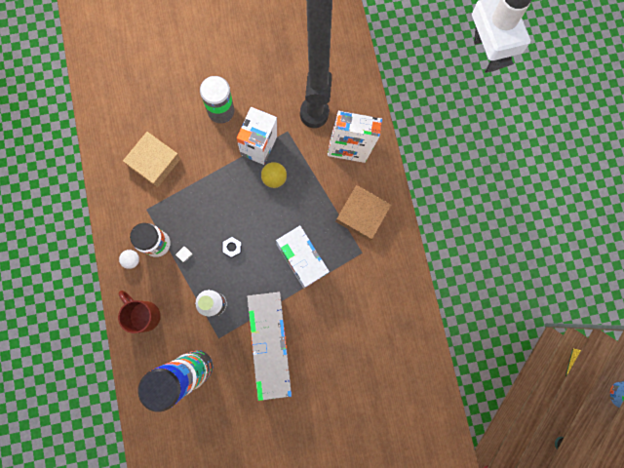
Looking at pixel (495, 20) and the box @ (354, 136), the camera sits closer to pixel (495, 20).
The jar @ (149, 240) lies at roughly 103.6 centimeters from the camera.
Of pixel (10, 87) and pixel (300, 325), the more remote from the camera is pixel (10, 87).
